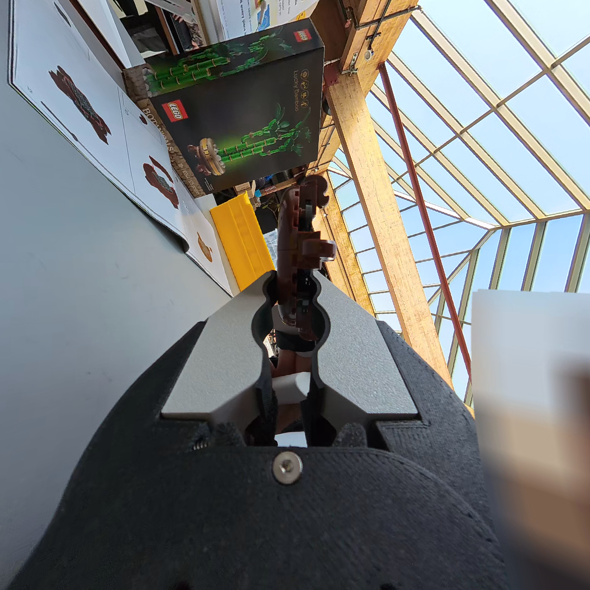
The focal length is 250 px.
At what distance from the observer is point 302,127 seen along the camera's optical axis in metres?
0.421

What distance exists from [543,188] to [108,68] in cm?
657.3

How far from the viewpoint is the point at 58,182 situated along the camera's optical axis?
140 mm

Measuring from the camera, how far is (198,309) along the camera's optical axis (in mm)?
288

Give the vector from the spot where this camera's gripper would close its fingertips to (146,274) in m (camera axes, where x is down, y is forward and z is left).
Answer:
(-0.002, 0.048, 0.119)

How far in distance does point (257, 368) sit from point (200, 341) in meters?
0.024

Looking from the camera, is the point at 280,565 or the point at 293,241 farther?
the point at 293,241

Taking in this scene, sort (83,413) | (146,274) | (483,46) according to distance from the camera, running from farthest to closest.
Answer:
(483,46) → (146,274) → (83,413)

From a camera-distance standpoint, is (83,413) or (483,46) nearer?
(83,413)

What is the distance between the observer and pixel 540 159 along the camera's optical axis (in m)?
4.073

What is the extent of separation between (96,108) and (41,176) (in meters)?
0.140

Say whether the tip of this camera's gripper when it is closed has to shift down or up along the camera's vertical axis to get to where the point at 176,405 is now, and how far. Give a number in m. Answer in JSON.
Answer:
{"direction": "down", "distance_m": 0.044}

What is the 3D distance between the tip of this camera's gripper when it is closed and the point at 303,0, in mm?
514

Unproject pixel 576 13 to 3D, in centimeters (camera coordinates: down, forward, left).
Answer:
(-312.1, 274.3, -312.5)

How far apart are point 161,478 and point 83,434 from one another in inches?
3.30

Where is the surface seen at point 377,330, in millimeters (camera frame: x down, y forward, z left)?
(13, 90, -30)

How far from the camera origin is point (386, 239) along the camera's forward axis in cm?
469.7

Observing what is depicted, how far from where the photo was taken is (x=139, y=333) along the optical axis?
0.163 m

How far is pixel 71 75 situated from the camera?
0.198m

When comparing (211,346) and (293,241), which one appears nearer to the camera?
(211,346)

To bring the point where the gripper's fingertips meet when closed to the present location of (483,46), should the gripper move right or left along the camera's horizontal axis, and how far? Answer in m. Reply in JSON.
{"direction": "right", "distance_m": 2.666}

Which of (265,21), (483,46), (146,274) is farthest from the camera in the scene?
(483,46)

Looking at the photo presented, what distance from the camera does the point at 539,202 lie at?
15.731ft

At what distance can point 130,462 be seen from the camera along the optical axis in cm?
5.5

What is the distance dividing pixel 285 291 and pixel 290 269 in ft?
0.035

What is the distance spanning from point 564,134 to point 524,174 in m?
0.922

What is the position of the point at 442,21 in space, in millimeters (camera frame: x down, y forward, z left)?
(-3955, 3577, -2134)
